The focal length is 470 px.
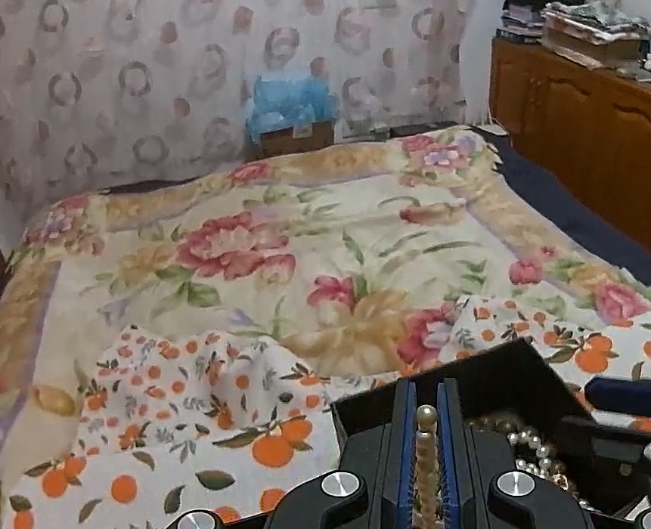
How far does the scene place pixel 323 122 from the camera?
6.117 ft

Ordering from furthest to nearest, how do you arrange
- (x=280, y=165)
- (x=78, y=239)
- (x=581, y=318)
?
(x=280, y=165)
(x=78, y=239)
(x=581, y=318)

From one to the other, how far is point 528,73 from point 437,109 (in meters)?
0.456

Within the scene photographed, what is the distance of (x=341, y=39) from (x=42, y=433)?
5.913ft

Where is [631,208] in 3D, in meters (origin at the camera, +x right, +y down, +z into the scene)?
(1.053, -0.206, 1.360)

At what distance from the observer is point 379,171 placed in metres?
1.268

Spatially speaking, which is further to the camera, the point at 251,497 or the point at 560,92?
the point at 560,92

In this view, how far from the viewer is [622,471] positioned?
132 millimetres

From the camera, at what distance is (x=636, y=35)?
4.264ft

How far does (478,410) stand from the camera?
280 millimetres

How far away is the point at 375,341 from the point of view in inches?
28.53

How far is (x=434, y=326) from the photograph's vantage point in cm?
73.7

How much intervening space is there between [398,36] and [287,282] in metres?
1.443

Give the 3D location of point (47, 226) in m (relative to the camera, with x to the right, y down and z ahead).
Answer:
(-0.786, -0.108, 1.129)

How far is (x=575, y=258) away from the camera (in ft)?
2.838

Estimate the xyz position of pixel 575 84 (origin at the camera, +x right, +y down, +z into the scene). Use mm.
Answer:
(925, -714, 1507)

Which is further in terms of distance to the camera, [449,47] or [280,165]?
[449,47]

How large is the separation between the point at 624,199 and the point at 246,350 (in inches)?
55.92

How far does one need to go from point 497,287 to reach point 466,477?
2.605 feet

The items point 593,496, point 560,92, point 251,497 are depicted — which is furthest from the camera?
point 560,92

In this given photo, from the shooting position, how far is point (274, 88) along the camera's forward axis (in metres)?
1.882

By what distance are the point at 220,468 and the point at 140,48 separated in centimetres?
183.6

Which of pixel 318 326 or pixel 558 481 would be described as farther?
pixel 318 326
